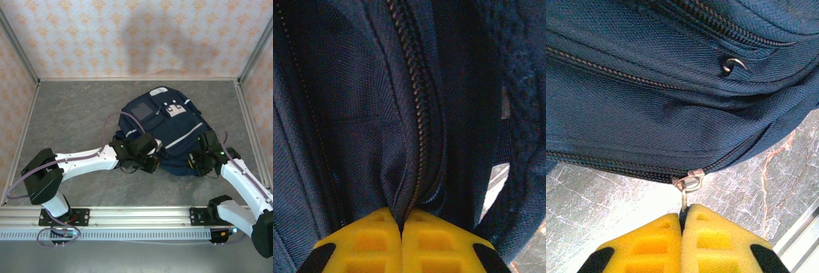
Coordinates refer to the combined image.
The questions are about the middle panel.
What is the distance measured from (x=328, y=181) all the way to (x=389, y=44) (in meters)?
0.063

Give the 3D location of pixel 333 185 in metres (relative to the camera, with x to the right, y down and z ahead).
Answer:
(-0.034, 0.022, 0.098)

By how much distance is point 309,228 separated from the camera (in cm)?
9.7

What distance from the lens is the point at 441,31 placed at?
0.277 ft

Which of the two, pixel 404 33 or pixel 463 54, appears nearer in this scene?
pixel 404 33

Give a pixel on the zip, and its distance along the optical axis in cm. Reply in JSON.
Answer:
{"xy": [418, 102], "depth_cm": 7.0}

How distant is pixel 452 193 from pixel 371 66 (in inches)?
2.52

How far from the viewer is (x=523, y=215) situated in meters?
0.074

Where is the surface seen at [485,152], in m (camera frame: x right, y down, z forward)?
(0.033, 0.007, 0.098)

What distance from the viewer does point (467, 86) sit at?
9.2cm

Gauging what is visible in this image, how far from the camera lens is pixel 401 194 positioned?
0.079 metres

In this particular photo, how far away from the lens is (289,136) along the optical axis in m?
0.083

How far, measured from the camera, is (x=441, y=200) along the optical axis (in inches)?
3.88

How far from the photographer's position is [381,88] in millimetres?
81

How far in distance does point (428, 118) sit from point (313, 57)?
0.166 ft

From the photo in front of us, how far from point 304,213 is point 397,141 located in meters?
0.053

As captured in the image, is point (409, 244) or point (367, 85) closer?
point (409, 244)
